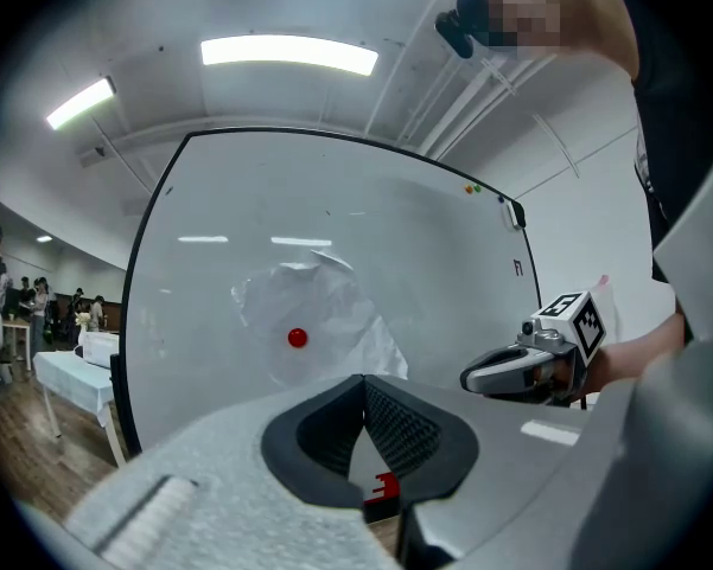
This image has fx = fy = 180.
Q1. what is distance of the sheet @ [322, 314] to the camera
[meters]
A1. approximately 0.299 meters

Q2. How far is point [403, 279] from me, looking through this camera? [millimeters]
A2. approximately 358 millimeters

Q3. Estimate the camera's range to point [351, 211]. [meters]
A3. approximately 0.365 meters

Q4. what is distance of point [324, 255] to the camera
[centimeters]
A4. approximately 30.6 centimeters

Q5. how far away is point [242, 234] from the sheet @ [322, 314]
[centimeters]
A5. approximately 21.3 centimeters

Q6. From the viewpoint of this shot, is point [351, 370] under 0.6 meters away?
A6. yes

